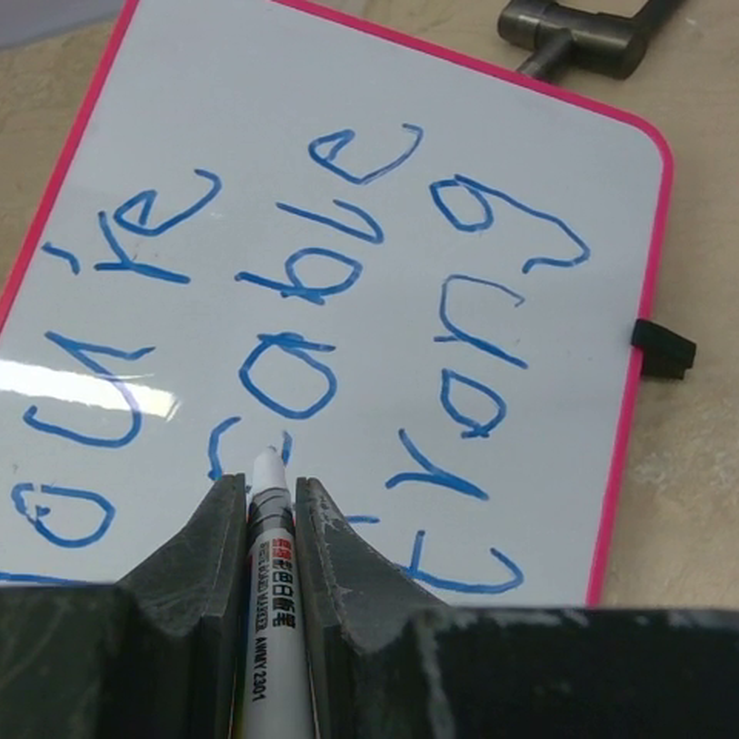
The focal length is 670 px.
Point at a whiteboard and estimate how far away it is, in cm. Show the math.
Location: (336, 268)
Opposite edges: (12, 279), (634, 385)
Apparent span = √((634 − 12)² + (385 − 279)²) = 631 px
True span ≈ 28.0 cm
Depth = focal length × true span ÷ apparent span = 670 × 28.0 ÷ 631 = 29.7 cm
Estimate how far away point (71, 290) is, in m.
0.284
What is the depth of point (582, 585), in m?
0.283
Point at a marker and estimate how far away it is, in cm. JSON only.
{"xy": [268, 668], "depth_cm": 8.8}
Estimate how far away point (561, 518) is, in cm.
28.7
